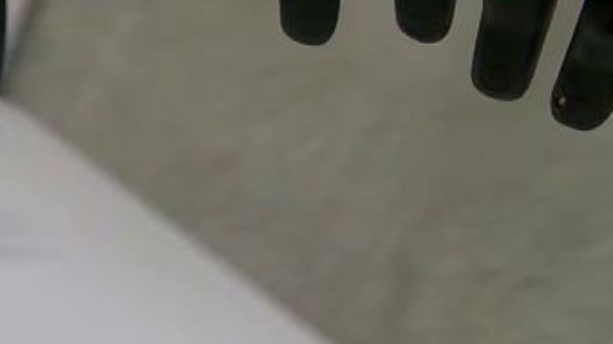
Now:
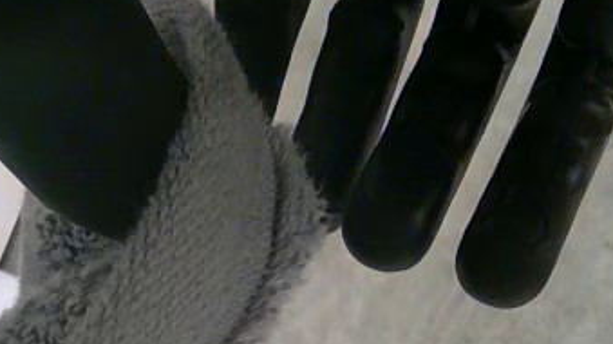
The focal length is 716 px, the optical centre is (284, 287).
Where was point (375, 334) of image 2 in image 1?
[362, 171]
